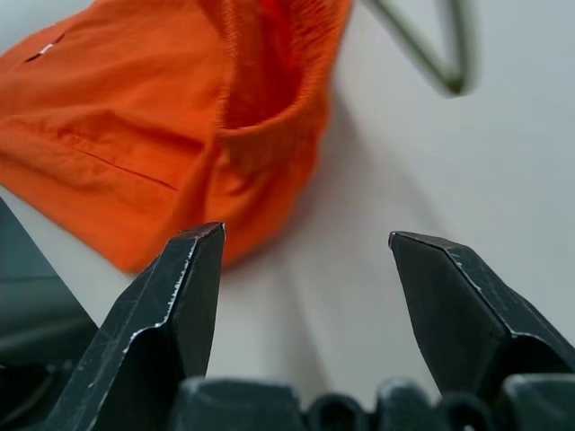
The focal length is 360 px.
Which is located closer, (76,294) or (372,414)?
(372,414)

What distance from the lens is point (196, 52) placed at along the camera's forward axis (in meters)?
0.251

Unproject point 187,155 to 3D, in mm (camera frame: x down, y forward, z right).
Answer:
(-34, 202, -54)

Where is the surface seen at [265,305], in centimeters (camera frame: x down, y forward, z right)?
(4.1, 16.2, -0.8)

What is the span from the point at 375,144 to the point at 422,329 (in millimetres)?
123

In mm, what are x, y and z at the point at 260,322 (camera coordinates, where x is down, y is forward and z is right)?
(48, 159, -10)

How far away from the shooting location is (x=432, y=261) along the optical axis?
78 mm

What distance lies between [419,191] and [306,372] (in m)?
0.099

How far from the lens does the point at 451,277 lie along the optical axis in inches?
2.78

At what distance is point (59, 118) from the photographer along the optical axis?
238 mm

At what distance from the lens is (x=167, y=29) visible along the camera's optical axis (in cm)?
27.1

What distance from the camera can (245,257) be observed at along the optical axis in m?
0.170

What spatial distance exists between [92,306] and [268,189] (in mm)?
107

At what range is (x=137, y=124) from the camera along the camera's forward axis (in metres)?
0.221

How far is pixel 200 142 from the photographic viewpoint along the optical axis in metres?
0.198

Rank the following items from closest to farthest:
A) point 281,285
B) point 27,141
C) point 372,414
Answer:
point 372,414 → point 281,285 → point 27,141

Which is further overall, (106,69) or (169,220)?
(106,69)

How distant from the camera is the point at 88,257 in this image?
19.3 cm

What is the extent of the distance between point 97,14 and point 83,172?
0.163m

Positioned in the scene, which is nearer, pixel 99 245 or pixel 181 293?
pixel 181 293

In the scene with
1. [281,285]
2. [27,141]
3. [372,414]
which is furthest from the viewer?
[27,141]

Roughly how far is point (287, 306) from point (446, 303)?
0.317 feet

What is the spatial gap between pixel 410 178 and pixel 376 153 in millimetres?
22
